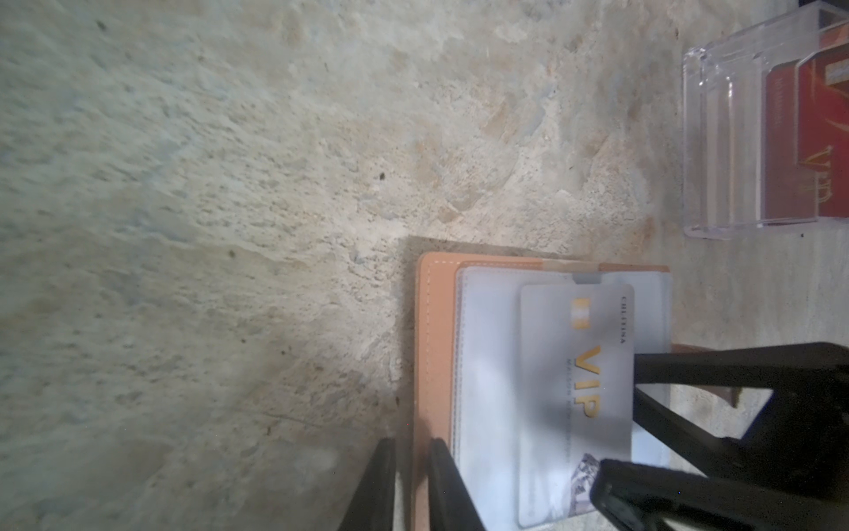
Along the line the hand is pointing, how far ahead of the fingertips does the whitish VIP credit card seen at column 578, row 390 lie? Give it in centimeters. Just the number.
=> 2.4
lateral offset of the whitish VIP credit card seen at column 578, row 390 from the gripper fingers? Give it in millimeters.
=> right: 67
